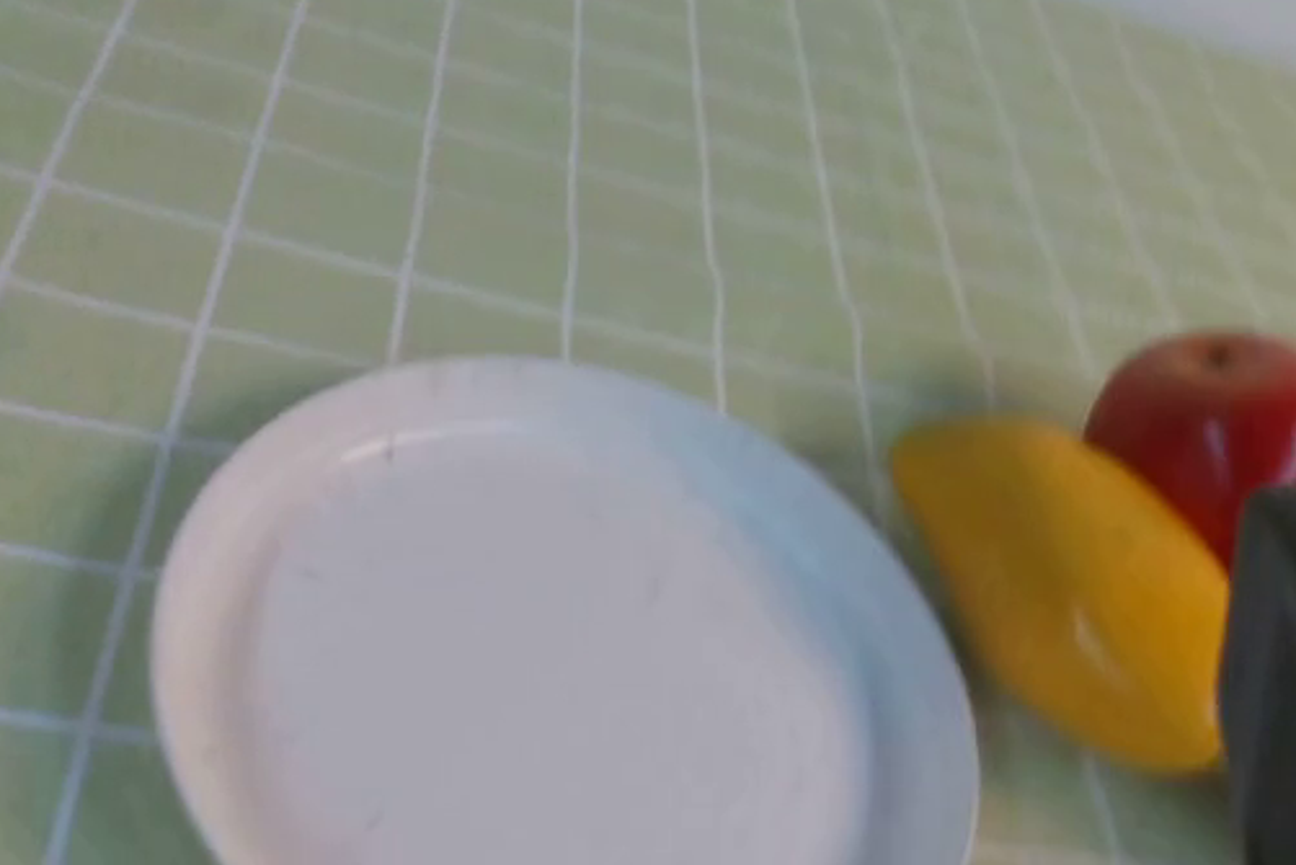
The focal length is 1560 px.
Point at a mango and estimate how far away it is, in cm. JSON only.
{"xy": [1088, 592], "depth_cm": 38.9}
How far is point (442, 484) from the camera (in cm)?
39.2
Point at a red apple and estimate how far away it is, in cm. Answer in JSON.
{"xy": [1219, 417], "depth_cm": 43.2}
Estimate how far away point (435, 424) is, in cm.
39.9
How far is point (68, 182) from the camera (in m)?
0.43
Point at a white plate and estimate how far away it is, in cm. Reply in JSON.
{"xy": [496, 613], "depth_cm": 37.1}
